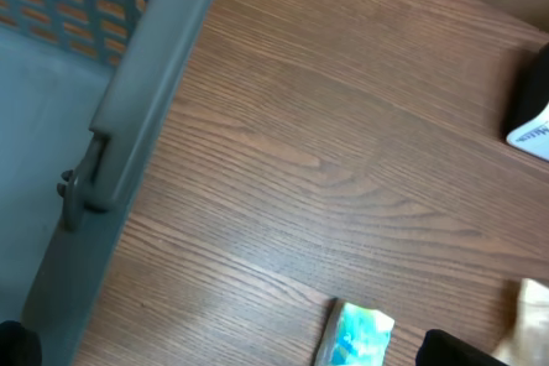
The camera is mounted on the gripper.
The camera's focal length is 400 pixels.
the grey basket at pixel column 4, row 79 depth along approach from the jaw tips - 0.322 metres
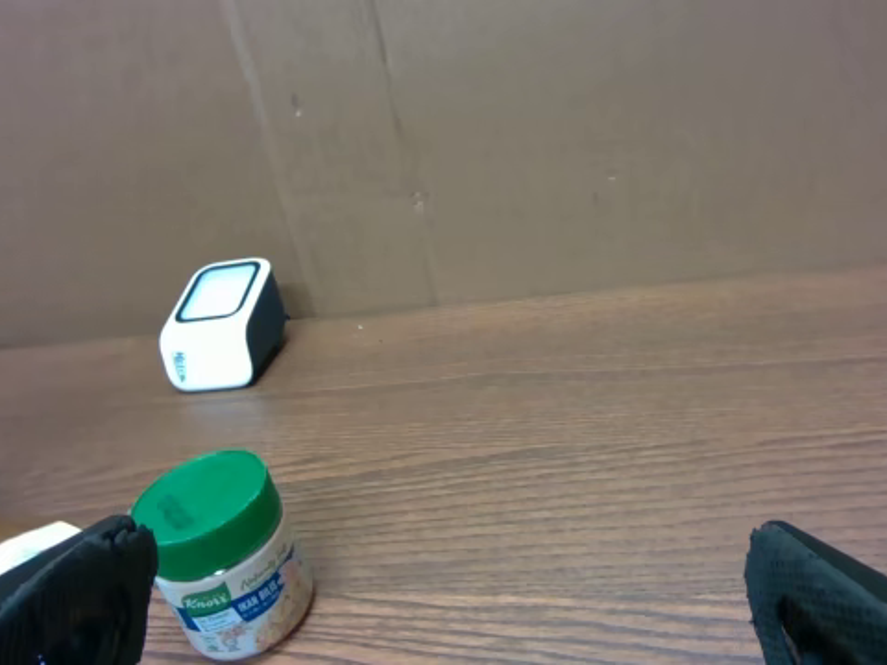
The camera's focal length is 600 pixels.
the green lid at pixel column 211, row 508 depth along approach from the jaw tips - 0.145 metres
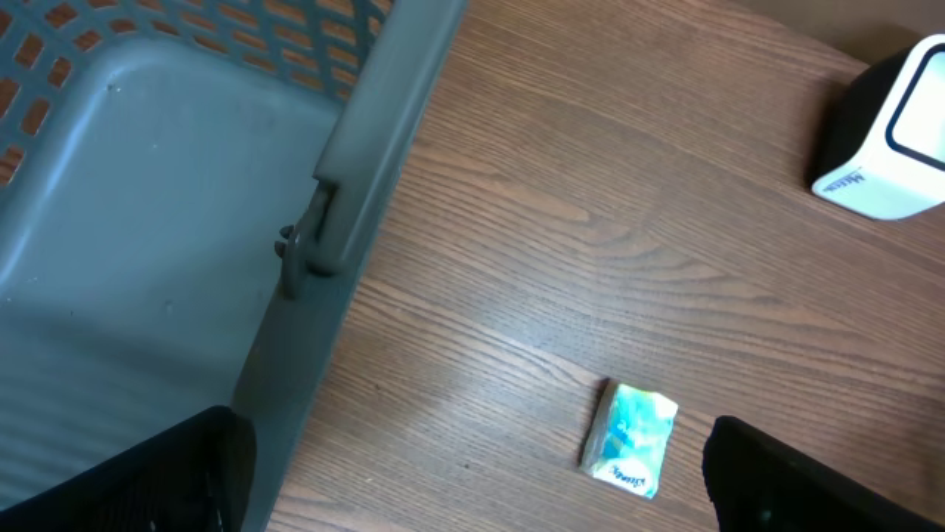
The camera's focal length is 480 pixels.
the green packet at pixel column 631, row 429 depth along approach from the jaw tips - 0.193 metres
